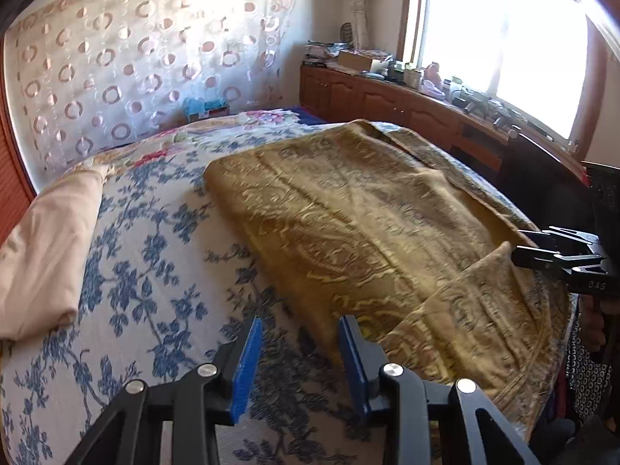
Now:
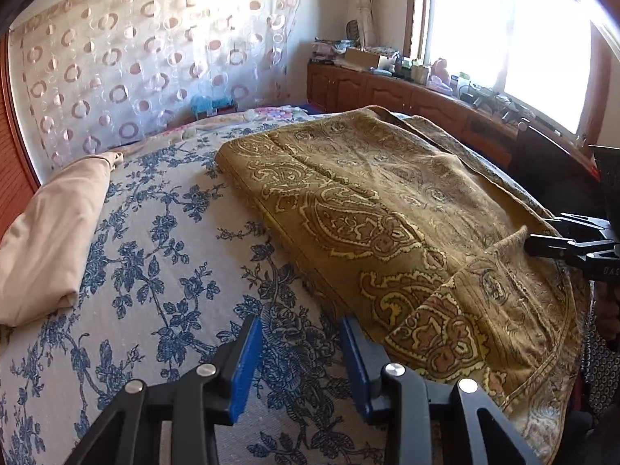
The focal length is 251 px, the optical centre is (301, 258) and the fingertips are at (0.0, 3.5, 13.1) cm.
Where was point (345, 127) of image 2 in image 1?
[330, 144]
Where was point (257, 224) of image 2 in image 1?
[242, 246]
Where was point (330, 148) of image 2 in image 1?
[314, 168]
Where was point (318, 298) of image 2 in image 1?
[296, 320]
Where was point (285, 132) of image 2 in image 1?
[271, 150]
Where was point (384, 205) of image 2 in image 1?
[361, 231]
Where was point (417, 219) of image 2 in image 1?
[391, 245]
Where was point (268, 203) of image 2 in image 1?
[252, 225]
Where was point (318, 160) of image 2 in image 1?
[301, 181]
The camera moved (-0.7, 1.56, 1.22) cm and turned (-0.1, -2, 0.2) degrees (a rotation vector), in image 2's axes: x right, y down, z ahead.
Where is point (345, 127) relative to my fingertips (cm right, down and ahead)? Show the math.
In image 1: (330, 144)
Lens distortion: too large to triangulate
Estimated depth ~ 25.8 cm
Right of the camera ~ 5.0 cm
Down from the camera ~ -15.1 cm
Offset = (right, down, depth) - fingertips = (5.0, -15.1, 25.8) - (0.0, 3.5, 13.1) = (5.0, -18.6, 12.7) cm
Between the fingers? no
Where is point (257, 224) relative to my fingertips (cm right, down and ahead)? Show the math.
In image 1: (242, 246)
Lens distortion: small
With the camera's turn undone = (242, 246) rotated by (0.1, 2, -0.2) degrees = (251, 246)
Disparity in y = 246 - 224 = 22 px
Pixels from centre = 246 - 258 = -12 px
Depth = (focal length * move down - pixels from centre * move ahead) / disparity = (251 * 1.56 - (-12) * 1.22) / 22 = (391.56 - (-14.64)) / 22 = 406.2 / 22 = 18.5 cm
Right of the camera = (x - centre x) * depth / focal length = (257 - 301) * 18.5 / 251 = -3.2 cm
Down from the camera = (y - centre y) * depth / focal length = (224 - 258) * 18.5 / 251 = -2.5 cm
Offset = (right, down, depth) - fingertips = (-3.2, -2.5, 18.5) - (0.0, 3.5, 13.1) = (-3.2, -6.0, 5.4) cm
Between the fingers? no
